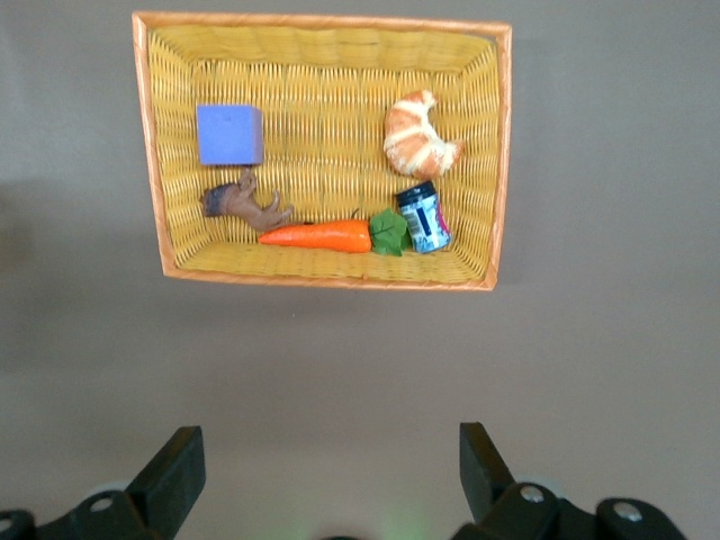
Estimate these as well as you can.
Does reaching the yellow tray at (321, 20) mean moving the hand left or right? left
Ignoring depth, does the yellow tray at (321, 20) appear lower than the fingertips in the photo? no
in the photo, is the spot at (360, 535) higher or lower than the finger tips lower
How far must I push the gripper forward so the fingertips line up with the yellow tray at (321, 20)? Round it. about 31 cm
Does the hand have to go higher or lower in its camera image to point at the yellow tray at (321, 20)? up
